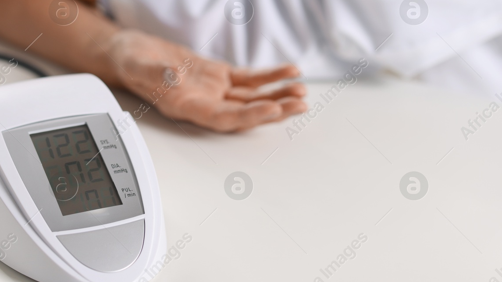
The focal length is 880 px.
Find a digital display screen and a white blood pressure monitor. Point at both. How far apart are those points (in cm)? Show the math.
Digital display screen: pixel (76, 170), depth ≈ 47.9 cm
White blood pressure monitor: pixel (62, 185), depth ≈ 46.9 cm
Gap in the image plane ≈ 1.0 cm
Depth gap = 47.9 - 46.9 = 1.0 cm
Distance = √(gap in the image plane² + depth gap²) = √(1.0² + 1.0²) = 1.4 cm
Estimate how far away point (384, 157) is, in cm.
55.5
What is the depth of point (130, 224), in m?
0.465
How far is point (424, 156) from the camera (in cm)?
55.7
